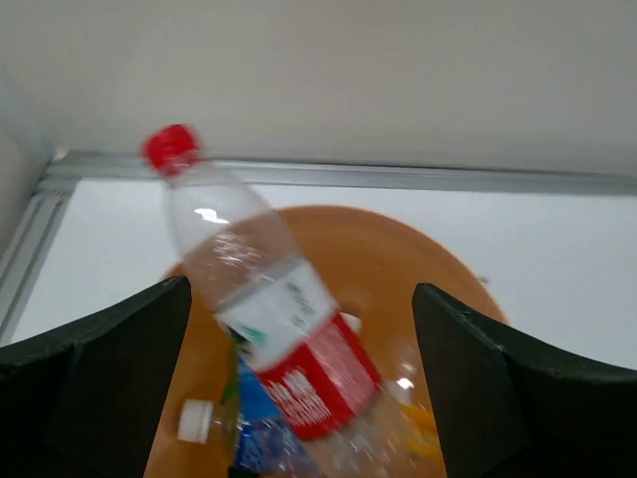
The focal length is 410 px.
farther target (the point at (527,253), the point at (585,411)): the point at (527,253)
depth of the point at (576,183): 24 in
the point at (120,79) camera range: 21 in
